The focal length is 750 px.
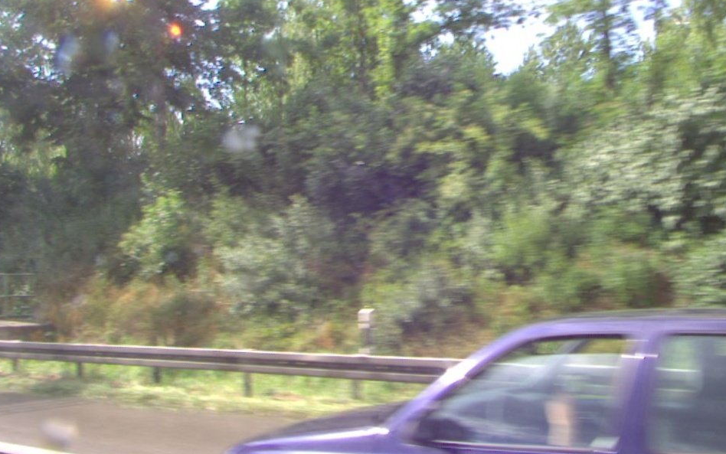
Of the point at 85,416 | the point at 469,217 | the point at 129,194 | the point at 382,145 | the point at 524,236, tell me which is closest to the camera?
the point at 85,416

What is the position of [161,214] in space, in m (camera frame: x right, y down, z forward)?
(-4.99, -0.27, 19.30)

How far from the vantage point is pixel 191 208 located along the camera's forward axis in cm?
2023

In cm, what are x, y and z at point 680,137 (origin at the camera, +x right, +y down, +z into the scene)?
(510, -139, 1183)

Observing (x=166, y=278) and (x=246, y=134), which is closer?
(x=166, y=278)

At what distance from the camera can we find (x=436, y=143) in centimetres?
1499

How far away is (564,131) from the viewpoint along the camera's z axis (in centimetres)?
1528

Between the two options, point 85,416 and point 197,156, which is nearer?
point 85,416

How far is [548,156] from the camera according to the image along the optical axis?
15.1m

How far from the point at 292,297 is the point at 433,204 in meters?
3.40

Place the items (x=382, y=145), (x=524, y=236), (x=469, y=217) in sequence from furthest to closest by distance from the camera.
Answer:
(x=382, y=145), (x=469, y=217), (x=524, y=236)

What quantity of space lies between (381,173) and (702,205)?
7035mm

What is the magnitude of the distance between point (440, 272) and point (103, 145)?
49.5 feet

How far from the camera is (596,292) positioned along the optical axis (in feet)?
39.2

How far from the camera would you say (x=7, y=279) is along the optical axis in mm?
22379

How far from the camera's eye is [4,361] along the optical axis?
17119 mm

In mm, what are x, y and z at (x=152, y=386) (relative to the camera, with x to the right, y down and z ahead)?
(-3173, 2330, 11532)

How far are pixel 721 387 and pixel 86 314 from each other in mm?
17192

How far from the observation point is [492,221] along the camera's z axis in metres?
13.9

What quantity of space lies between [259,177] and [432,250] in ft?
21.0

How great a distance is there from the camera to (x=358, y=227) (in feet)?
50.0

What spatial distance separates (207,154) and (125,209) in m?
3.07
